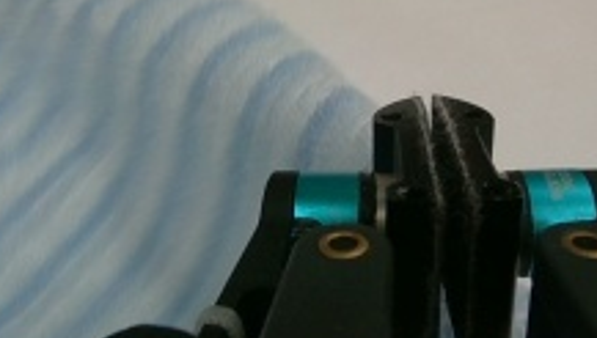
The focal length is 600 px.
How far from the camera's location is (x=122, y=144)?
19.3 cm

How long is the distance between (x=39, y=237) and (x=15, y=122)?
4.4 cm

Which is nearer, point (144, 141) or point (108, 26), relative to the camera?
point (144, 141)

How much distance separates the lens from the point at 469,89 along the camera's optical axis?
20.4 centimetres

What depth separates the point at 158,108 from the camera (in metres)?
0.201

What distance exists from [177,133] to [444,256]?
128 millimetres

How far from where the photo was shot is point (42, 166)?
7.39 inches

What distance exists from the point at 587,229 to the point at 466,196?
17mm

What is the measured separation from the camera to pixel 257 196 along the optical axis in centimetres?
18.3

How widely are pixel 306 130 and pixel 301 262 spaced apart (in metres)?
0.130

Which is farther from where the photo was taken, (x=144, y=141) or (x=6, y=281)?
(x=144, y=141)

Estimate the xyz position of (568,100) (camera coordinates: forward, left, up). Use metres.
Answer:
(0.202, -0.096, 0.024)

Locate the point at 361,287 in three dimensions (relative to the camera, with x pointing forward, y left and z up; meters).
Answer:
(0.063, -0.007, -0.012)

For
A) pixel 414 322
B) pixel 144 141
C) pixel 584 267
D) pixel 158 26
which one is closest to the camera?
pixel 584 267

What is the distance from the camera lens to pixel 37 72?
0.210 m

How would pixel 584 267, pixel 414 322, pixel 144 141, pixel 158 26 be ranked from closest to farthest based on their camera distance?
pixel 584 267
pixel 414 322
pixel 144 141
pixel 158 26

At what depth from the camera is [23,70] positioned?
21.1cm

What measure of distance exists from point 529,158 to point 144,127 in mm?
125

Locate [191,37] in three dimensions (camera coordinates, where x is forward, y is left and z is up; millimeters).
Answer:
(219, 38, 48)

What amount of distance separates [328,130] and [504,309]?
12.0 centimetres

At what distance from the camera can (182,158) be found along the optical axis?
19.0 cm

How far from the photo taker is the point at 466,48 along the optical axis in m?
0.216
